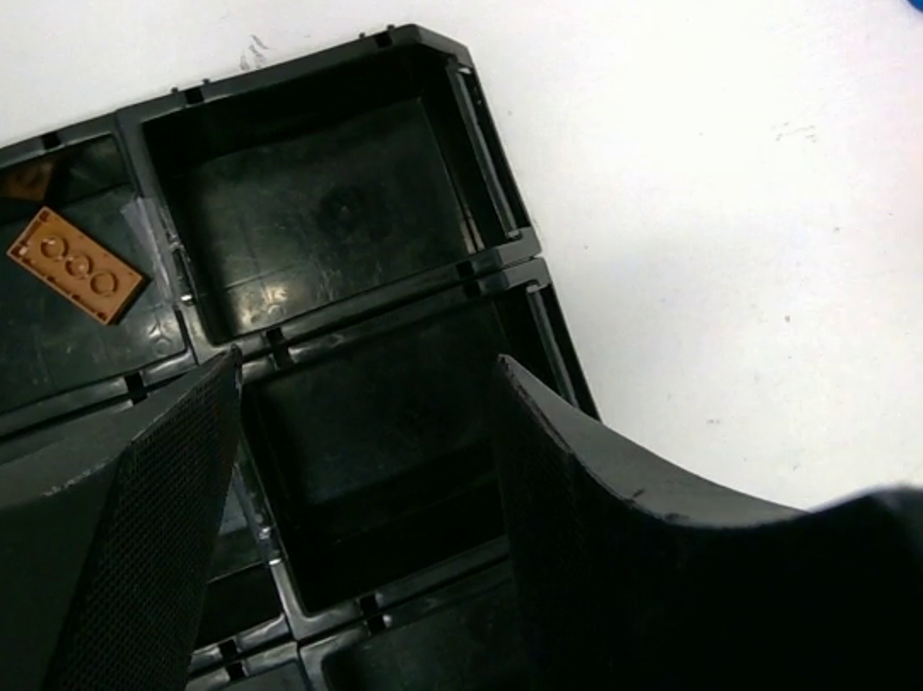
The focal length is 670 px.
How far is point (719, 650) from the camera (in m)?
0.053
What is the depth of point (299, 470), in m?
0.359
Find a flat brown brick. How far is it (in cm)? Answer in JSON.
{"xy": [75, 265], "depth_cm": 35.0}
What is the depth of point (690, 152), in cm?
39.7
